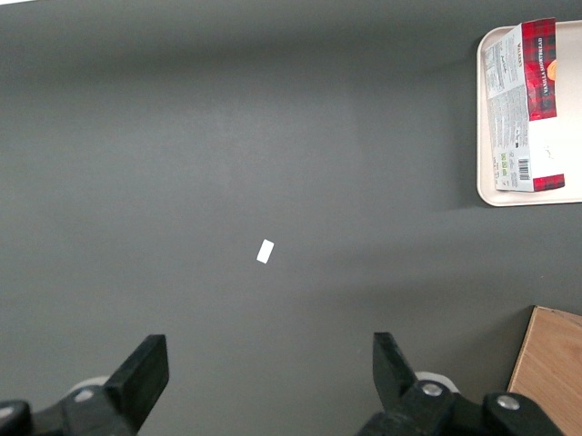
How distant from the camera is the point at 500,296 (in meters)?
0.563

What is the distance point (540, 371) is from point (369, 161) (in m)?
0.404

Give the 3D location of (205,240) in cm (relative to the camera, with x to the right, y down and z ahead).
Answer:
(-14.2, 2.8, 57.1)

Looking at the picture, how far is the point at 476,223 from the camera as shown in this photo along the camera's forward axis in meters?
0.548

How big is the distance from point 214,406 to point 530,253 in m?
0.585

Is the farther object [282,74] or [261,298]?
[261,298]

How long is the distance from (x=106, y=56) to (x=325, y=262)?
465 mm

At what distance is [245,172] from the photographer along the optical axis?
0.555 metres

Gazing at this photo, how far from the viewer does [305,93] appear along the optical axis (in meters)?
0.536

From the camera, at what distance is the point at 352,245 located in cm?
56.3

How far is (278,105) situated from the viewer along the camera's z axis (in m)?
0.540

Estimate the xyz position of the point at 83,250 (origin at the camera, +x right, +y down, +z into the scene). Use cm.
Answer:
(-34.8, 4.6, 58.1)

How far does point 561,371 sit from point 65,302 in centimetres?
77.1

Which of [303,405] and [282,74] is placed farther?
[303,405]

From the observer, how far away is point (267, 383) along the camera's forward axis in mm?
606

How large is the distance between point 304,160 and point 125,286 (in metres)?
0.362

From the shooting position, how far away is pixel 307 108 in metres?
0.539

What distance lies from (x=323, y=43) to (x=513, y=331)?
1.790 feet

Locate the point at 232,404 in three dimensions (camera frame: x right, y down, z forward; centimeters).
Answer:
(-10.7, 31.9, 61.5)

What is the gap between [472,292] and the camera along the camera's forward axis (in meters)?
0.566
